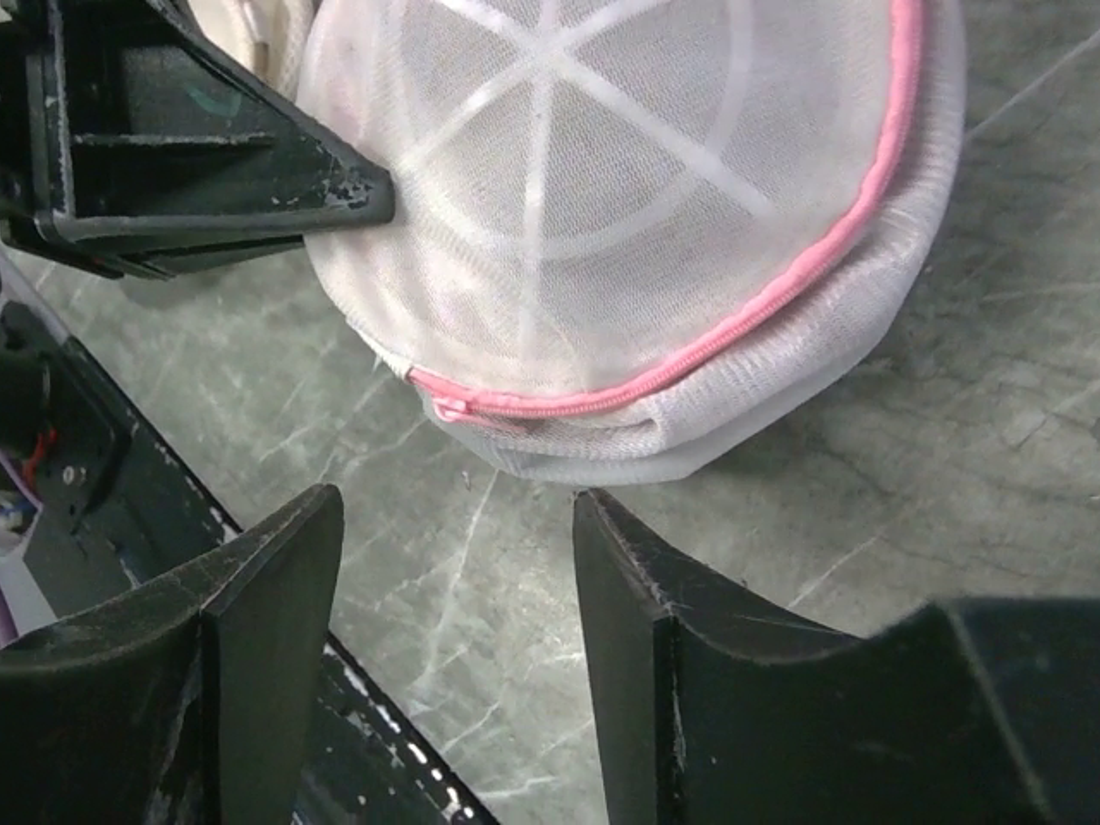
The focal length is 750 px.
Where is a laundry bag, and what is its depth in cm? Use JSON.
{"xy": [672, 162], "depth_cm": 16.6}
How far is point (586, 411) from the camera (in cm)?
18.6
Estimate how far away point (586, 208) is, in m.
0.17
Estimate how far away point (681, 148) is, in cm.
16.5
